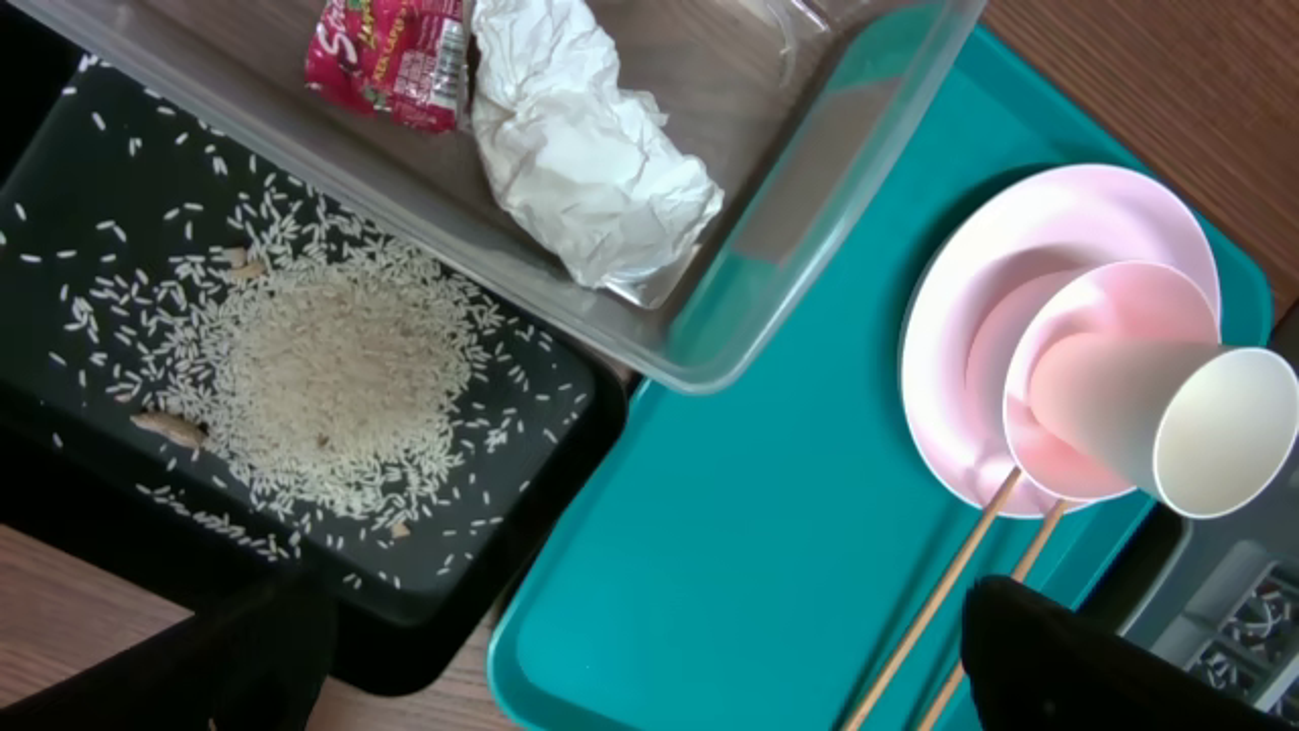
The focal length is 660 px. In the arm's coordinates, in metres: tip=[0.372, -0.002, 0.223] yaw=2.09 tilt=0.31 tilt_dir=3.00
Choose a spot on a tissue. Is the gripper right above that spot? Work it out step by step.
Tissue: at (579, 141)
Spot straight below the gripper: (558, 337)
Gap right in the picture ≈ 0.006 m
Gap up in the picture ≈ 0.084 m
Picture right, in the arm's axes = (cos(yaw), sin(yaw)) = (cos(2.09), sin(2.09)) = (-0.496, 0.868)
Picture up, in the arm's axes = (-sin(yaw), cos(yaw)) = (-0.868, -0.496)
Move = gap right × picture right + gap up × picture up = 0.006 × (-0.496, 0.868) + 0.084 × (-0.868, -0.496) = (-0.076, -0.036) m
New position = tip + move = (0.372, -0.002) + (-0.076, -0.036) = (0.296, -0.038) m
Distance to move = √((-0.076)² + (-0.036)²) = 0.084 m
Lined up (within 0.02 m)? 0.084 ≥ 0.02, so no
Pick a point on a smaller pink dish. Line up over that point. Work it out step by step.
Smaller pink dish: at (1135, 303)
Spot straight below the gripper: (558, 337)
Gap right in the picture ≈ 0.289 m
Gap up in the picture ≈ 0.019 m
Picture right, in the arm's axes = (cos(yaw), sin(yaw)) = (cos(2.09), sin(2.09)) = (-0.496, 0.868)
Picture up, in the arm's axes = (-sin(yaw), cos(yaw)) = (-0.868, -0.496)
Move = gap right × picture right + gap up × picture up = 0.289 × (-0.496, 0.868) + 0.019 × (-0.868, -0.496) = (-0.160, 0.241) m
New position = tip + move = (0.372, -0.002) + (-0.160, 0.241) = (0.212, 0.239) m
Distance to move = √((-0.160)² + 0.241²) = 0.289 m
Lined up before the move (within 0.02 m)? 0.289 ≥ 0.02, so no
